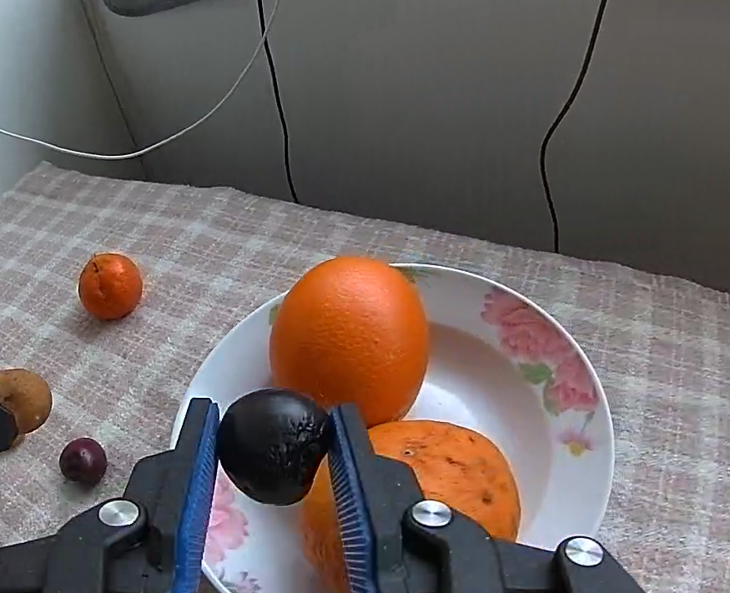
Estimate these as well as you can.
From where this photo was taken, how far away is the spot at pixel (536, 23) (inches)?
12.4in.
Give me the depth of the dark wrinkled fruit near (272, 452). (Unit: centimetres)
10.7cm.
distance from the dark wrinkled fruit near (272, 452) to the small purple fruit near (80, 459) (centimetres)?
15.5cm.
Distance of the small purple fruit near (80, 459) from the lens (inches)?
8.1in.
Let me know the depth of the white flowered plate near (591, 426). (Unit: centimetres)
19.0cm.
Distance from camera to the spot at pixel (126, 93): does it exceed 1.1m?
No.
